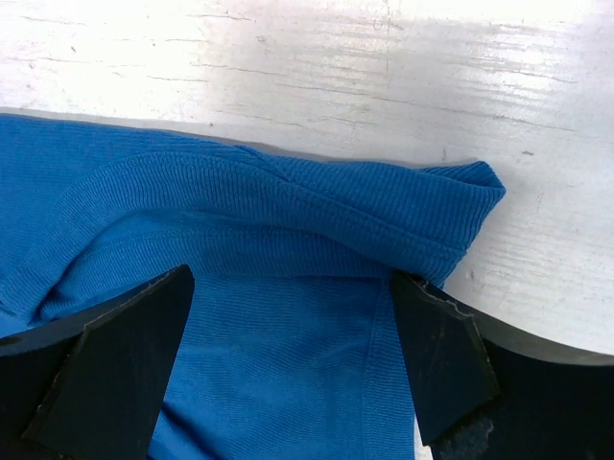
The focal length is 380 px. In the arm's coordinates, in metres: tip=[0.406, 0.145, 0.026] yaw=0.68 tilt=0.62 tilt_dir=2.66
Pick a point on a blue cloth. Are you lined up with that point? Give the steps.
Blue cloth: at (289, 371)
Spot straight below the gripper: (297, 269)
Offset right in the picture ≈ -0.005 m
Offset up in the picture ≈ -0.056 m
Picture right, in the arm's axes = (cos(yaw), sin(yaw)) = (cos(0.68), sin(0.68)) = (0.778, 0.629)
Picture up, in the arm's axes = (-sin(yaw), cos(yaw)) = (-0.629, 0.778)
Move = offset right × picture right + offset up × picture up = -0.005 × (0.778, 0.629) + (-0.056) × (-0.629, 0.778) = (0.031, -0.047) m
Goal = tip + move = (0.406, 0.145) + (0.031, -0.047) = (0.437, 0.098) m
Length of the move = √(0.031² + (-0.047)²) = 0.056 m
Lined up (within 0.02 m)? 0.056 ≥ 0.02, so no
